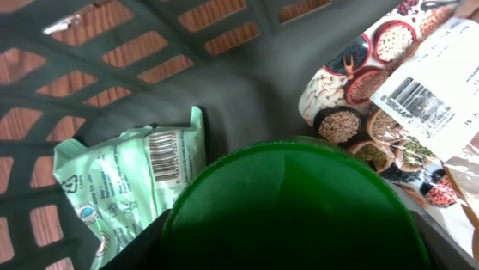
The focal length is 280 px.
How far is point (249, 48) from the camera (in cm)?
14.3
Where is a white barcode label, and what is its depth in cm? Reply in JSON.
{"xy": [452, 86], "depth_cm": 11.1}
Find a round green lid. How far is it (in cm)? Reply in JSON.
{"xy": [288, 214], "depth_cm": 6.8}
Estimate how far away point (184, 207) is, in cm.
7.0
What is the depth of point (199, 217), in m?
0.070
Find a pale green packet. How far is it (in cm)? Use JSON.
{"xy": [124, 177], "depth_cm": 13.5}
